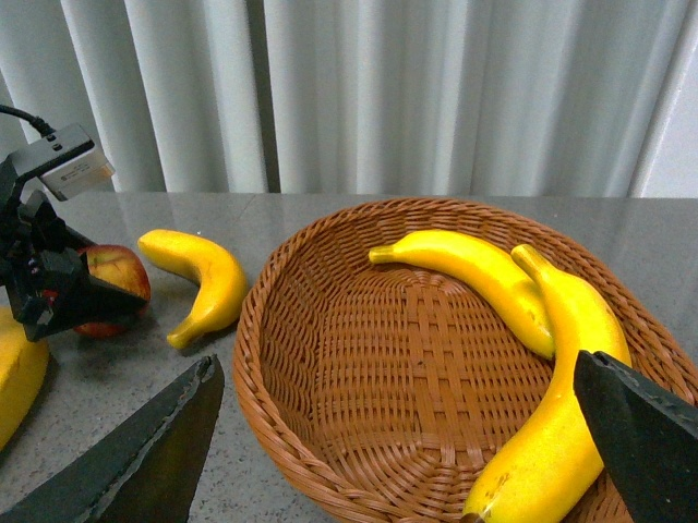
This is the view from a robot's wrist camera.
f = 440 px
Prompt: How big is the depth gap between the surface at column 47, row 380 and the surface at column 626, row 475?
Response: 224 mm behind.

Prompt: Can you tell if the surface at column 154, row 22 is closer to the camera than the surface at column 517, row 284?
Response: No.

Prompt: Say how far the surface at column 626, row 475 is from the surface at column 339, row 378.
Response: Close to 219 mm.

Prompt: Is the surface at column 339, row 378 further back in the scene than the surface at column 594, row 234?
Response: No.

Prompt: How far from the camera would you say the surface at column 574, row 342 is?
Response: The camera is 256 mm from the surface at column 574, row 342.

